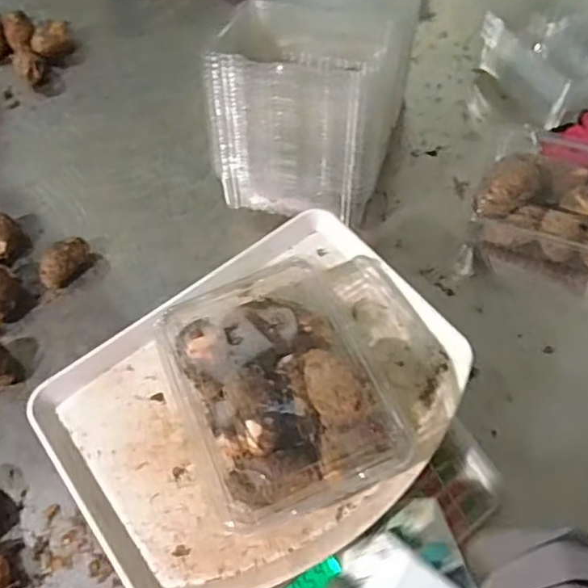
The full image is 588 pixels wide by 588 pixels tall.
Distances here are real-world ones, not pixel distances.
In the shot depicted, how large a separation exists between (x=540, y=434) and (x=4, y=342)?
53.9 centimetres

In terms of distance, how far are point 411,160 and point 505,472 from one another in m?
0.36

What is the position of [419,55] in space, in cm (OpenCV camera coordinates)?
(16.3, -30.9, 80.2)

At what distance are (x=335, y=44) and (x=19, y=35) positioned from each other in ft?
1.55

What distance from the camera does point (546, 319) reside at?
0.62m

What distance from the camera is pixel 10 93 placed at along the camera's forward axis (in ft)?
2.67

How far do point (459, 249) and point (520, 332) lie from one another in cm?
11.4

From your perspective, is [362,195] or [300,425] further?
[362,195]

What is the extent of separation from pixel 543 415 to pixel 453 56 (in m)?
0.48

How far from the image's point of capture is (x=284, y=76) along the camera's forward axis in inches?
21.12

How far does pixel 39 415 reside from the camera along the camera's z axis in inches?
18.21

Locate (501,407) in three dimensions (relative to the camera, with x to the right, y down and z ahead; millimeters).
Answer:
(193, 106, 575)

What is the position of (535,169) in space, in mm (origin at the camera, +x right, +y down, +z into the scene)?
(242, -125, 622)

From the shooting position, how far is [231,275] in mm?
517

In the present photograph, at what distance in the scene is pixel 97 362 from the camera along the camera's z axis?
1.610ft

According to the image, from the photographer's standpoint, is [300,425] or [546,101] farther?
[546,101]

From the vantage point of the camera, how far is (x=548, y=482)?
0.55 m

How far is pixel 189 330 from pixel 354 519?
0.561 ft

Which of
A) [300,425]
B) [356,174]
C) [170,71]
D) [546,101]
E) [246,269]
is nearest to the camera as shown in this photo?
[300,425]

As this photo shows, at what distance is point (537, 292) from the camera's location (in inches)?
25.04

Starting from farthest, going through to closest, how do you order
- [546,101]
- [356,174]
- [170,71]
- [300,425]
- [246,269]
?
[170,71]
[546,101]
[356,174]
[246,269]
[300,425]

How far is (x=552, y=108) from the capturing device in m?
0.69

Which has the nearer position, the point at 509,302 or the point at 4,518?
the point at 4,518
